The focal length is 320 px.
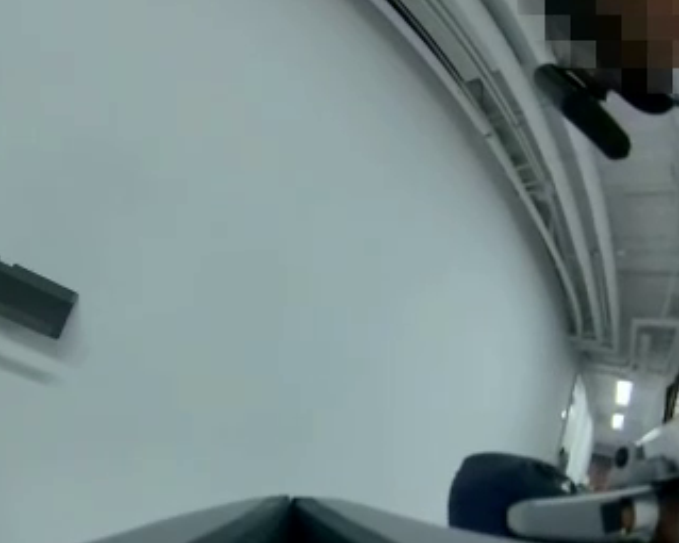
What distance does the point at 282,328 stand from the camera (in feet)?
2.66

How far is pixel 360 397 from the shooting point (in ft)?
3.21

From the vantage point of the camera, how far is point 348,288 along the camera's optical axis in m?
0.98

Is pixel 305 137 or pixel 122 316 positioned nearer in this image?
pixel 122 316

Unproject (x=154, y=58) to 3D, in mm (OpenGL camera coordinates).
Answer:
(-419, 543, -658)

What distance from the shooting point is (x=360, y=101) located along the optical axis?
1136 mm

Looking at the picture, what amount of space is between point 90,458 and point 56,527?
0.617 ft

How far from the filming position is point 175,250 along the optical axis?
2.140 ft

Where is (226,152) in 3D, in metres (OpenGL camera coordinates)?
(-0.270, 0.305, -0.764)

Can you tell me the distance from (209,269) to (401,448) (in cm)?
95.4

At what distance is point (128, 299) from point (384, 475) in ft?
3.41

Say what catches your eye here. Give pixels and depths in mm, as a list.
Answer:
- black bracket (24, 294): 417 mm

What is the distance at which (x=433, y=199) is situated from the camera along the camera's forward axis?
136.2 centimetres

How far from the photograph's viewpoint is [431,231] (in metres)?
1.32

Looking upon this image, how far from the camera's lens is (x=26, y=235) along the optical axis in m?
0.45

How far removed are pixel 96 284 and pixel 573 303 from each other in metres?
3.36

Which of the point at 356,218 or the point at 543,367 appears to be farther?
the point at 543,367

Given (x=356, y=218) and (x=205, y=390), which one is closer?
(x=205, y=390)
